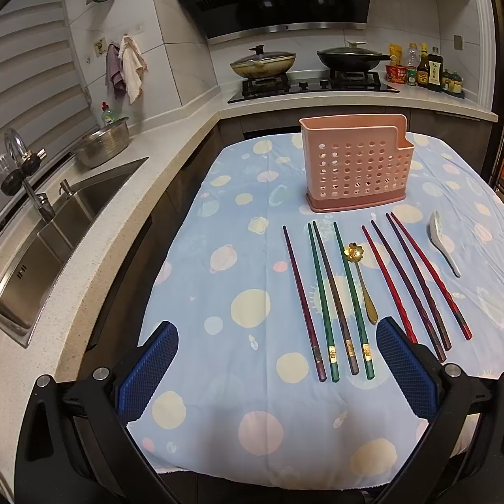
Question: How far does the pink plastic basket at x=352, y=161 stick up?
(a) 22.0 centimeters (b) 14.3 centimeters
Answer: (b)

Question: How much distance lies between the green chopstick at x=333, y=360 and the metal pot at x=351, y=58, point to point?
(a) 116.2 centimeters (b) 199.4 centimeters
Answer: (a)

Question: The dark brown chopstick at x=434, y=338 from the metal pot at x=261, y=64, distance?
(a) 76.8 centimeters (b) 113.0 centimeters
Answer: (b)

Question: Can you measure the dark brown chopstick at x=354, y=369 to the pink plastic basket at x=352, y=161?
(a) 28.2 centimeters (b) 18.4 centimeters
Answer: (a)

